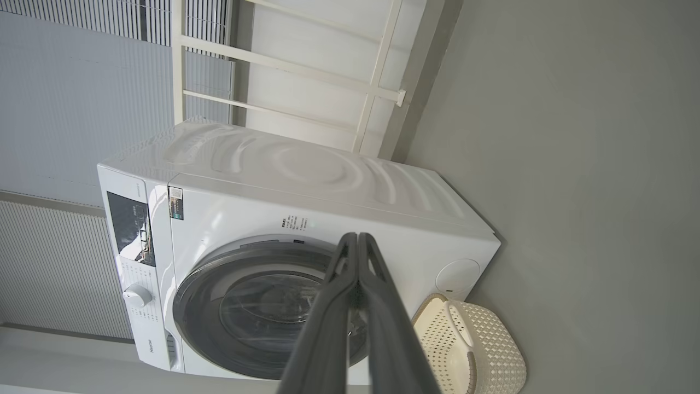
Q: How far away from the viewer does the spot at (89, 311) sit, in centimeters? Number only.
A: 175.9
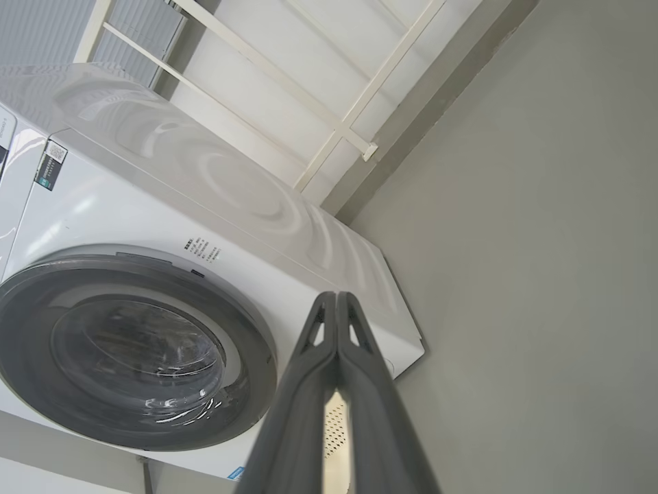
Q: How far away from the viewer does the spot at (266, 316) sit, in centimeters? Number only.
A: 54.8
